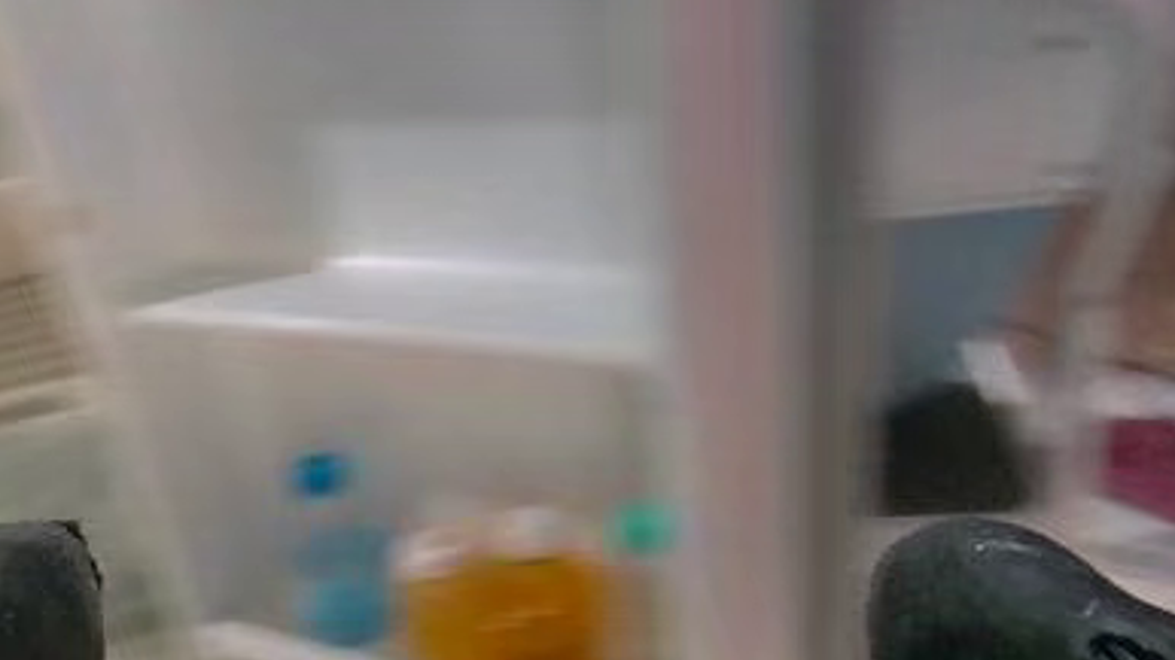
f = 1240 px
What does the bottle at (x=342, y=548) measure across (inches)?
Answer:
2.1 in or so.
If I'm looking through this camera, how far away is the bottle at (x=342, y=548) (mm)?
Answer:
Around 737 mm.
